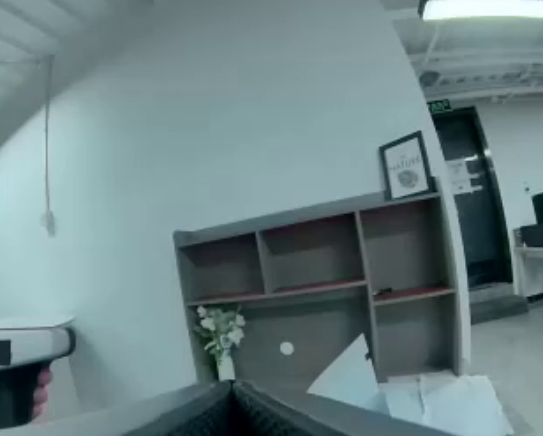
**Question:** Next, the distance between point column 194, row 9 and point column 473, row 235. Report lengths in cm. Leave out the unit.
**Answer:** 358.7

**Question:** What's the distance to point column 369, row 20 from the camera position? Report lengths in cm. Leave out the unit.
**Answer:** 94.8

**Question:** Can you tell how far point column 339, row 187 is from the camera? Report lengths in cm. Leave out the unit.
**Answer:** 91.1

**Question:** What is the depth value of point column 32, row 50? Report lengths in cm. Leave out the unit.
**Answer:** 132.1

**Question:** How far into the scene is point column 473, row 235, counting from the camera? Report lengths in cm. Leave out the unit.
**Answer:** 294.4

